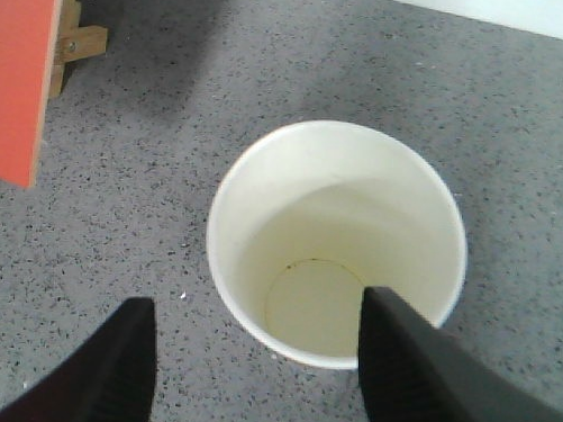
Is the cup to the gripper's left or to its right?
Right for the cup.
remaining fingertip advance to the cup (inches)?
5.6 inches forward.
